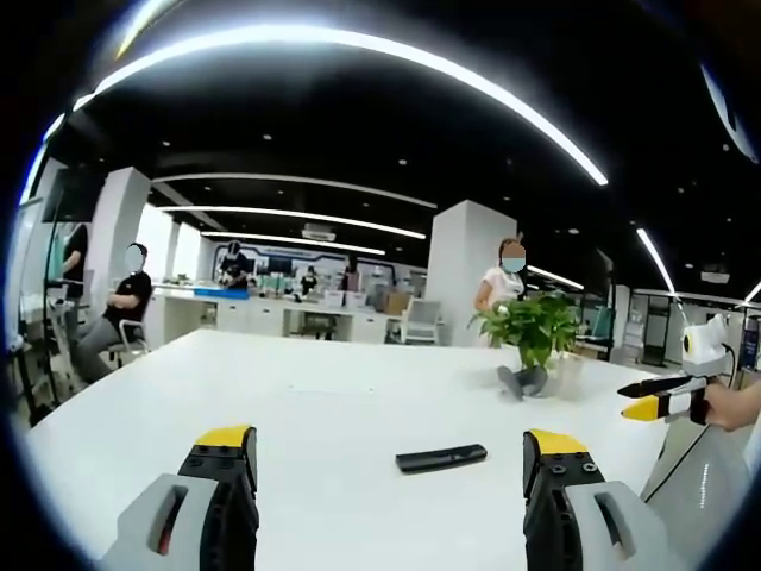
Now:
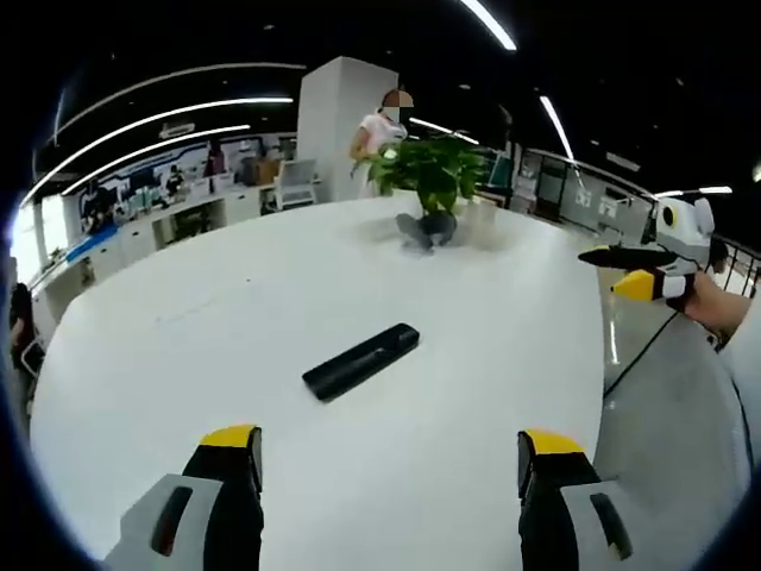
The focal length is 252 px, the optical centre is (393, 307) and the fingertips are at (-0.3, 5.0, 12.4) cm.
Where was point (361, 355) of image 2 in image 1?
[441, 455]
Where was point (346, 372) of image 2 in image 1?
[427, 463]
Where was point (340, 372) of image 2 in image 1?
[423, 461]
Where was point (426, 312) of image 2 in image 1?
[499, 441]
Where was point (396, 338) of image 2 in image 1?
[470, 452]
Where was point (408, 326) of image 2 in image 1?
[481, 447]
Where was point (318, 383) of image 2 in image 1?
[405, 462]
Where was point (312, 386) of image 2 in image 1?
[400, 462]
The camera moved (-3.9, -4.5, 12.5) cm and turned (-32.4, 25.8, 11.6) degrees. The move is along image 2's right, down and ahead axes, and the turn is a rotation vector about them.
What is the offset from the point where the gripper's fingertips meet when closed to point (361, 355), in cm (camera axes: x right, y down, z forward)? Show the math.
In image 1: (441, 455)
Lens distortion: too large to triangulate
Estimated depth: about 27.7 cm
Right of the camera: about -3.7 cm
Down from the camera: about 5.4 cm
Offset = (right, down, depth) - fingertips = (-3.7, 5.4, 27.7) - (-0.3, 5.0, 12.4) = (-3.4, 0.4, 15.3) cm
Between the fingers? no
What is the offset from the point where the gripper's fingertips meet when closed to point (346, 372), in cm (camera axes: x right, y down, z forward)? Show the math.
In image 1: (427, 463)
Lens distortion: too large to triangulate
Estimated depth: about 25.4 cm
Right of the camera: about -4.9 cm
Down from the camera: about 6.9 cm
Offset = (right, down, depth) - fingertips = (-4.9, 6.9, 25.4) - (-0.3, 5.0, 12.4) = (-4.6, 1.9, 13.0) cm
Between the fingers? no
